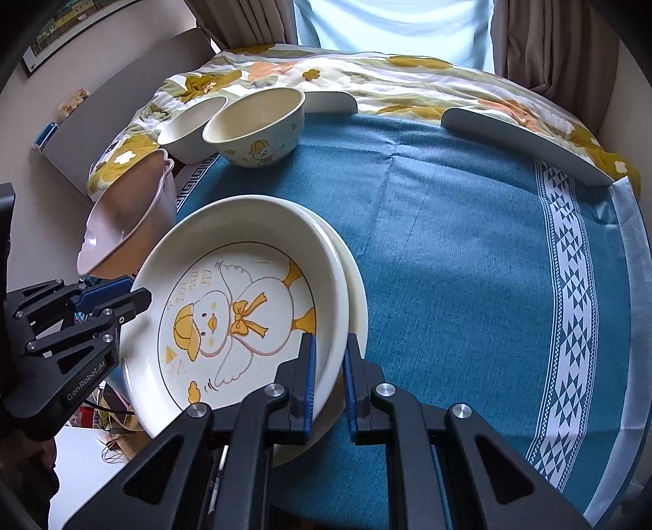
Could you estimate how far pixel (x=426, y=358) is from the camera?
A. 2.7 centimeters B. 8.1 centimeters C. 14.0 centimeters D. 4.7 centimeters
C.
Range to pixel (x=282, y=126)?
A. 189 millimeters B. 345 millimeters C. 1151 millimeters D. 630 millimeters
A.
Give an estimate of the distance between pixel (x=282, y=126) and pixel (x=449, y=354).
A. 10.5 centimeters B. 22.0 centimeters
B.
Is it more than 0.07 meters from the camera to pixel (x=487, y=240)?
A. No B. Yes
B.
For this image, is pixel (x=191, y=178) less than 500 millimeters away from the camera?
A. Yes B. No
A.
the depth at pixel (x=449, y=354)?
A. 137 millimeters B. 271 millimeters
A.
